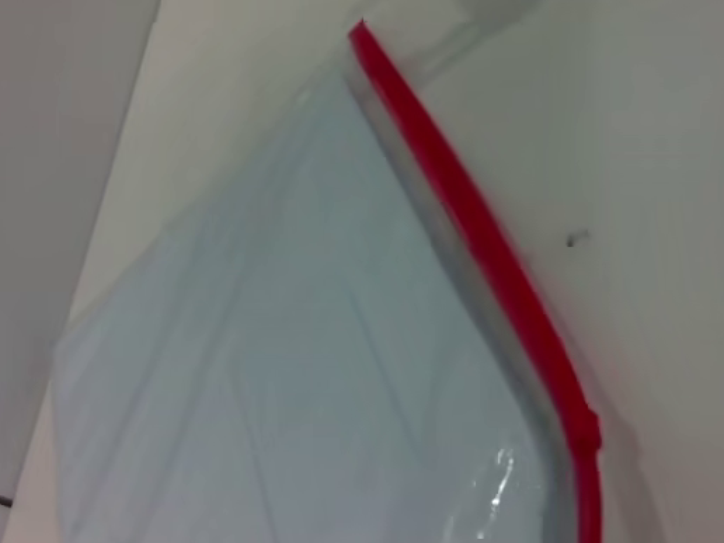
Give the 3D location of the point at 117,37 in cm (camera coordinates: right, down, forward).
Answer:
(-15.4, -14.8, 53.7)

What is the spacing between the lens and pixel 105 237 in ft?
1.546

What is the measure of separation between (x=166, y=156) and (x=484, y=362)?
270 mm

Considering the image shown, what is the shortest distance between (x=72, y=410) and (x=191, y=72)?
8.09 inches

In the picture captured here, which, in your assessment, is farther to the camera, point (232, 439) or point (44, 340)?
point (44, 340)

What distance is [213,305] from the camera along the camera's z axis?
367 mm

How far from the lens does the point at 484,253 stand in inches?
10.78

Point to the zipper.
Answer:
(481, 233)

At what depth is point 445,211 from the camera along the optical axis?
0.972 feet

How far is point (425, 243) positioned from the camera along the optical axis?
0.969ft

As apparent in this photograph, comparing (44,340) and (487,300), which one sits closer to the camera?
(487,300)

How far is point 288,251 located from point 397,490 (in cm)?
12.4

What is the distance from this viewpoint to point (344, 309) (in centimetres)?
30.9

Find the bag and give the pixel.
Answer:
(299,396)

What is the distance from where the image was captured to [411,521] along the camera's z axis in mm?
248

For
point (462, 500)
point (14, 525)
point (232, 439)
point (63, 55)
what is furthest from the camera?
point (63, 55)

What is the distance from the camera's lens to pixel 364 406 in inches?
11.05

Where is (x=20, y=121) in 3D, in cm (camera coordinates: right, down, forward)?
(-18.6, -8.2, 46.4)

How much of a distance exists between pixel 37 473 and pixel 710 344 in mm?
316
